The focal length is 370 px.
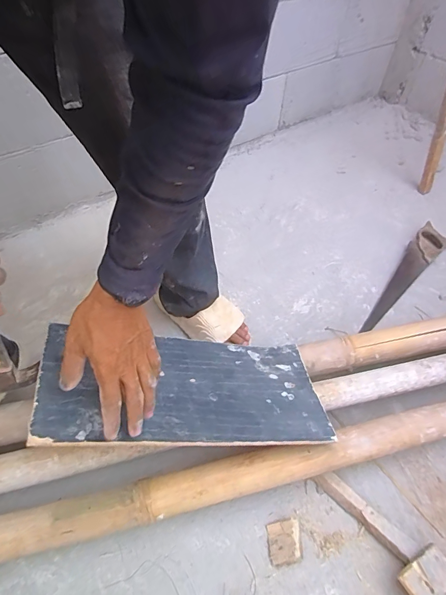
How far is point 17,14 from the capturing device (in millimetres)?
392

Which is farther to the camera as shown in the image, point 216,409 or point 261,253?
point 261,253

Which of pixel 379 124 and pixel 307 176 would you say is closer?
pixel 307 176

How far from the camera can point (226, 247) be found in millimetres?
1054

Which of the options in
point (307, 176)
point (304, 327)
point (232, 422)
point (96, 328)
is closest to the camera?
point (96, 328)

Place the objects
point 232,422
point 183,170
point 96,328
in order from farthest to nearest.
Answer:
point 232,422
point 96,328
point 183,170

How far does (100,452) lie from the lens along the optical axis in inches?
23.76

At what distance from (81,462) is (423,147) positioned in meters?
1.56

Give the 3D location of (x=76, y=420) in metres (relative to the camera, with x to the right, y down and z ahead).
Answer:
(-0.189, 0.159, 0.478)

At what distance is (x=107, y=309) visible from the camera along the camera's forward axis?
0.41 m

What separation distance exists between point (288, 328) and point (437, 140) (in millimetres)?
792

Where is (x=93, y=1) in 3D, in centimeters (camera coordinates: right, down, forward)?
(-13.8, -31.7, 39.7)

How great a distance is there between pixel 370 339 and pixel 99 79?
0.65 m

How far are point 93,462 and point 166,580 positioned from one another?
220 mm

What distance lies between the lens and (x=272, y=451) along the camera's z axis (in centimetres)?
61.8

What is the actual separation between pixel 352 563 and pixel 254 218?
0.86m

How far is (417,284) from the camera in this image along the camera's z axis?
100.9 centimetres

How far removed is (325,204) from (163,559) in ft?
3.44

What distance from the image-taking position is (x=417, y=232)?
1109 millimetres

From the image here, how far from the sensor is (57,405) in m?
0.48

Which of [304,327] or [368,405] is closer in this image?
[368,405]

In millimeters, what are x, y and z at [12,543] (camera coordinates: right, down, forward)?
(-299, 350, 528)

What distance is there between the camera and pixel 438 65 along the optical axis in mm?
1447
